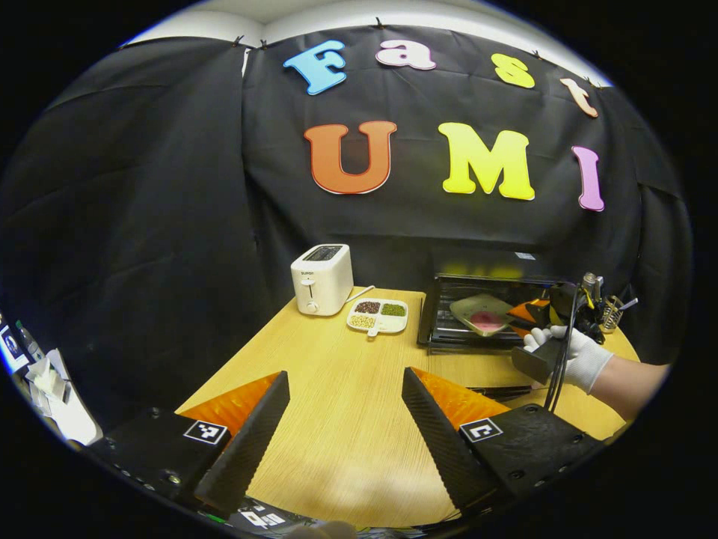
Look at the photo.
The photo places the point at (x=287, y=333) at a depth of 0.523 m.
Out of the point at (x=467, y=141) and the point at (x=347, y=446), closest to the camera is the point at (x=347, y=446).
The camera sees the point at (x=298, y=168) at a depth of 0.699 m.
